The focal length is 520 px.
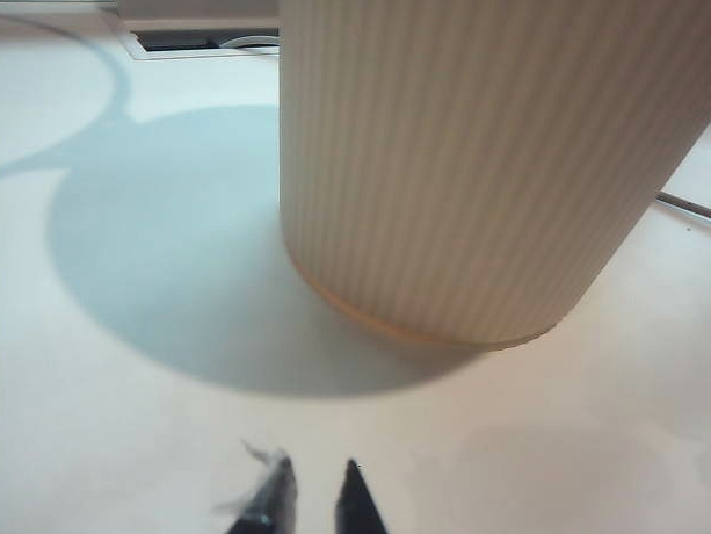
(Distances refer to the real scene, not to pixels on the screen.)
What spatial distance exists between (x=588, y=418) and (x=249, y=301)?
0.17m

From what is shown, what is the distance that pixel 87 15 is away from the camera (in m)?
0.53

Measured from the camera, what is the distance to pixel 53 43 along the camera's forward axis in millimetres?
465

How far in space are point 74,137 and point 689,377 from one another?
0.40 meters

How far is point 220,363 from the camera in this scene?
0.783 ft

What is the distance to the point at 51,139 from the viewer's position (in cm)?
35.2

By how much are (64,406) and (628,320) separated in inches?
11.47

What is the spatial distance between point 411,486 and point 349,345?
74mm

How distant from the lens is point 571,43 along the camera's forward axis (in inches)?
6.21

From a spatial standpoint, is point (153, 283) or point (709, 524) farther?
point (153, 283)

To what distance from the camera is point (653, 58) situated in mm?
160

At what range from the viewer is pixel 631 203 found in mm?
213

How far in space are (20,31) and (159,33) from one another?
0.12m

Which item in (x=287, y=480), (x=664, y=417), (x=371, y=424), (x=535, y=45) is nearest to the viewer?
(x=535, y=45)

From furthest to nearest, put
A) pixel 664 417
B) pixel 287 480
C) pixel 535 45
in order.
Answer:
pixel 664 417, pixel 287 480, pixel 535 45

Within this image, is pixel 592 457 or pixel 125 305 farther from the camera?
pixel 125 305

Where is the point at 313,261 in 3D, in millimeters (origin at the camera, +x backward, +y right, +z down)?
(-276, -22, -3)

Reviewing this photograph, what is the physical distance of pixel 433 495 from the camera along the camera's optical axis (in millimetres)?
207

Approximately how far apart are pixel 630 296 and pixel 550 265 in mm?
130

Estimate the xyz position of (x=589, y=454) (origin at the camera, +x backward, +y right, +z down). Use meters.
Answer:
(-0.233, 0.104, 0.083)

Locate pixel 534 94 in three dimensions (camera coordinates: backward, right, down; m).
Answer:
(-0.170, 0.058, -0.056)

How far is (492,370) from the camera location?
0.26 m
